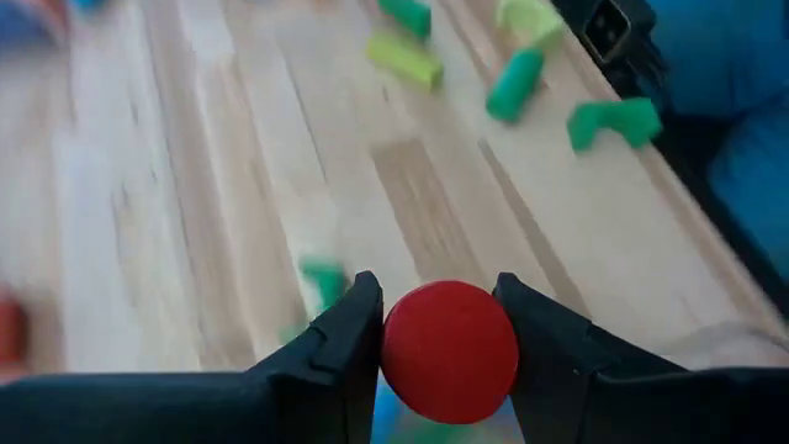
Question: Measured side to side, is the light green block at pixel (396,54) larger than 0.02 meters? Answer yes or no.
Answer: yes

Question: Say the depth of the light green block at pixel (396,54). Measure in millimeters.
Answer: 368

